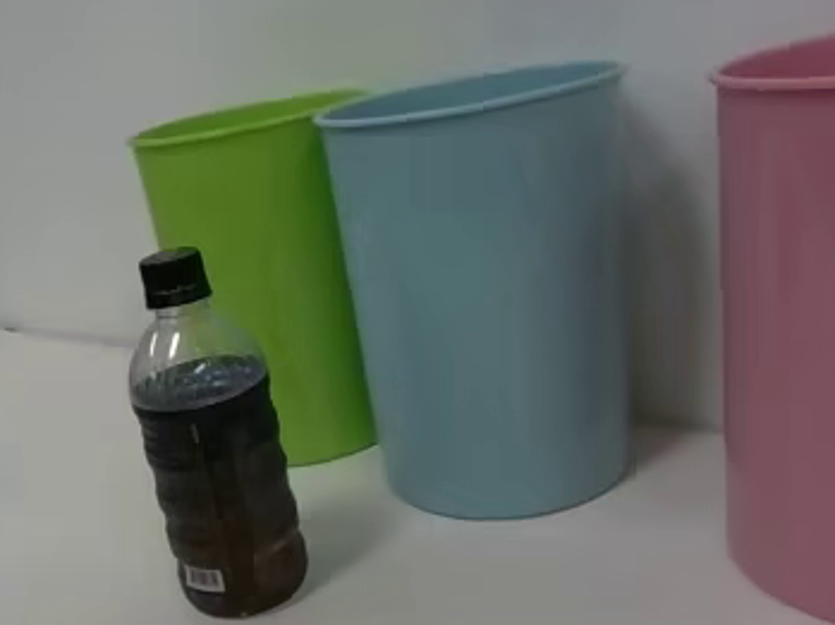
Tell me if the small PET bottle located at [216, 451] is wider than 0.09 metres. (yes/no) No.
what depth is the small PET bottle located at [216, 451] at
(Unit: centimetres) 44.2 centimetres.
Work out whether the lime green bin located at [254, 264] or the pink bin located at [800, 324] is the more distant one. The lime green bin.
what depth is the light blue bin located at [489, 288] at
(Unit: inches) 18.2 inches.
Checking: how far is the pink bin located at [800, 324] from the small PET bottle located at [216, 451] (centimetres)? 24.9 centimetres.
